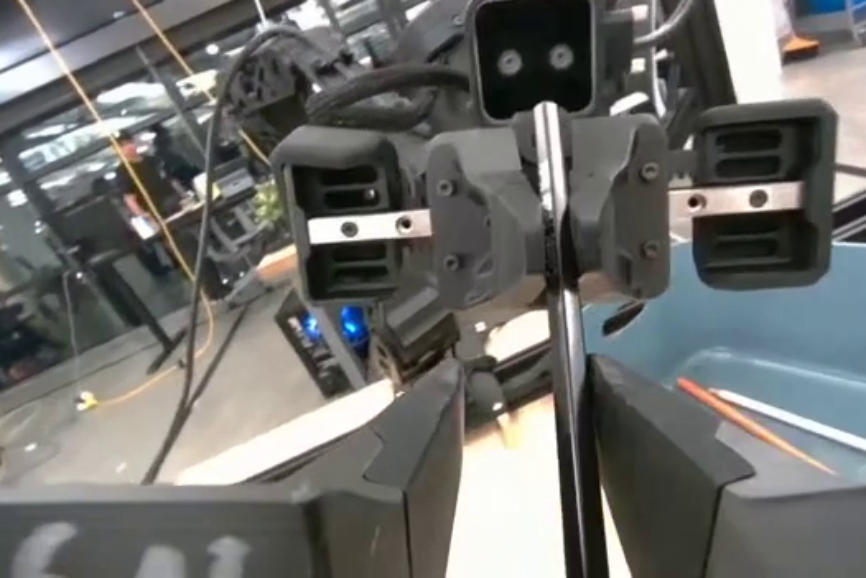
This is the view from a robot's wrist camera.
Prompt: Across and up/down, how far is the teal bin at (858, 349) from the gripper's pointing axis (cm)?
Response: right: 29.1 cm / down: 13.2 cm

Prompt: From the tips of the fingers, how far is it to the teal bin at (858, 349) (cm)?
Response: 42.2 cm

